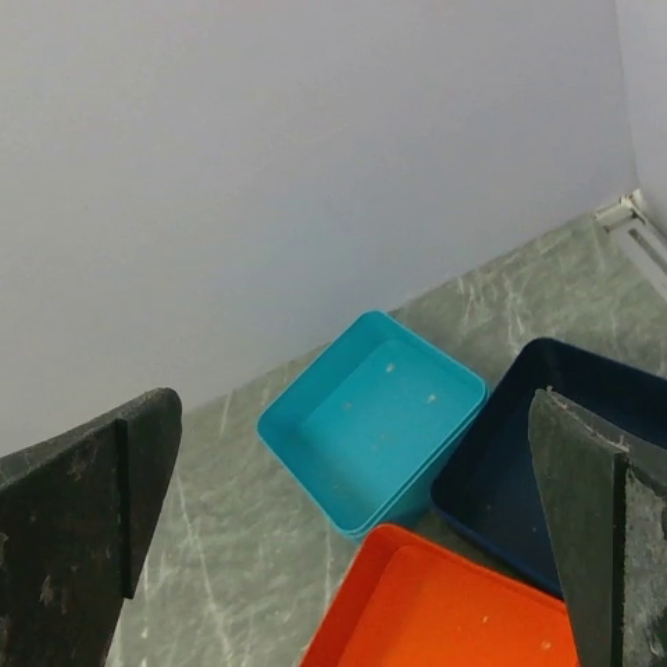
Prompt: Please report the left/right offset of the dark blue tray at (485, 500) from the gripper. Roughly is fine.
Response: Right 10 centimeters

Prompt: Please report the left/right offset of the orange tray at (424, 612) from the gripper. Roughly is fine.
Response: Right 5 centimeters

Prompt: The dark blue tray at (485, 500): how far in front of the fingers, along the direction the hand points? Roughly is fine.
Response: 15 centimeters

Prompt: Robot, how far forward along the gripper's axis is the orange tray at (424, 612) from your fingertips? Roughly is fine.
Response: 6 centimeters

